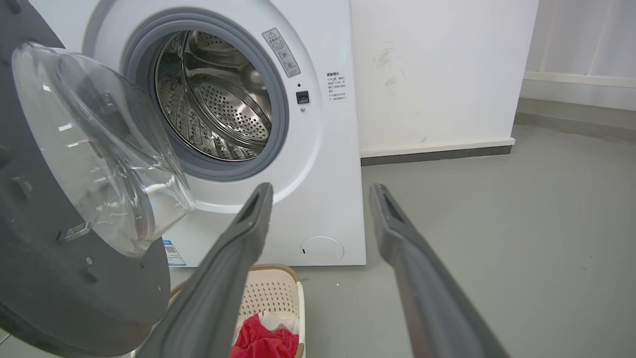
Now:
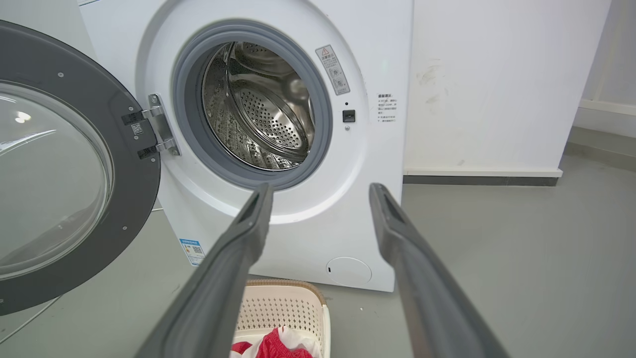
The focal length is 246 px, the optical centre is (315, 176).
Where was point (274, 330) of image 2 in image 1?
[254, 315]
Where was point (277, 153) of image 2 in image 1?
[243, 145]
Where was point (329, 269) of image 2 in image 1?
[303, 251]
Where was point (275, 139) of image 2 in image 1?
[241, 132]
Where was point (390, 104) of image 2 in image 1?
[339, 81]
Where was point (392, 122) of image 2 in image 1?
[343, 99]
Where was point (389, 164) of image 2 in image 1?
[345, 142]
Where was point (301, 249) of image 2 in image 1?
[274, 234]
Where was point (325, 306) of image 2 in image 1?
[299, 283]
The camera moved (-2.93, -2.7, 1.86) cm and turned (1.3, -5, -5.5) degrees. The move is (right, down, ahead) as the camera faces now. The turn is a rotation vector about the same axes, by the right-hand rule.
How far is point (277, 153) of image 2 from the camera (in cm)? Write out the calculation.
Same point in image 1: (243, 145)
Lens distortion: small
With the camera's turn undone = (243, 145) rotated by (-1.3, 5, 5.5) degrees = (269, 146)
Parallax in x = 269 − 277 = -8 px, too small to triangulate
Depth ≈ 92.0 cm
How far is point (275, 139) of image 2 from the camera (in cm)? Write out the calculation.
Same point in image 1: (241, 132)
Lens distortion: small
With the camera's turn undone = (241, 132) rotated by (-1.3, 5, 5.5) degrees = (268, 133)
Parallax in x = 268 − 275 = -7 px, too small to triangulate
Depth ≈ 92.5 cm
